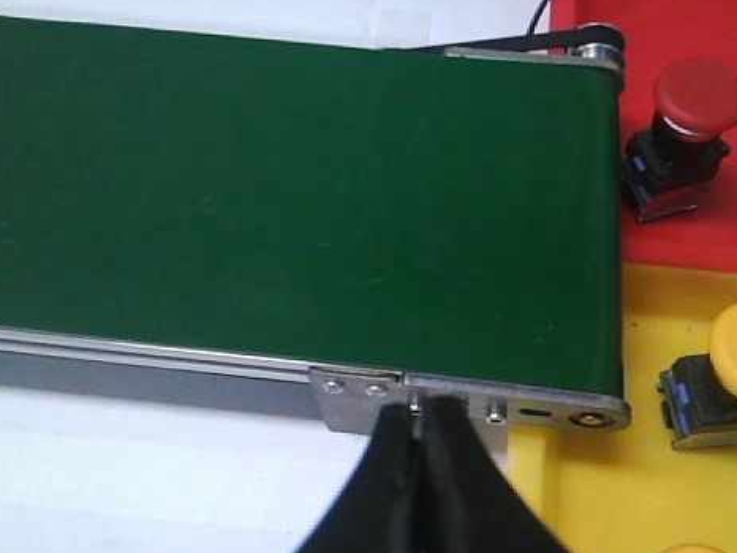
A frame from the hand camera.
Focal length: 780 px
> Which of the point at (671,466) or the point at (394,545) is the shorter distance from the camera?
A. the point at (394,545) B. the point at (671,466)
A. the point at (394,545)
> Q: distance between the point at (239,27) and the point at (671,466)?
A. 21.9 cm B. 32.8 cm C. 14.6 cm
B. 32.8 cm
> In terms of distance to the camera, which is greater: the point at (353,207) or the point at (585,402)?
A. the point at (353,207) B. the point at (585,402)
A. the point at (353,207)
> Is the point at (584,48) or the point at (239,27) the nearer one?
A. the point at (584,48) B. the point at (239,27)
A. the point at (584,48)
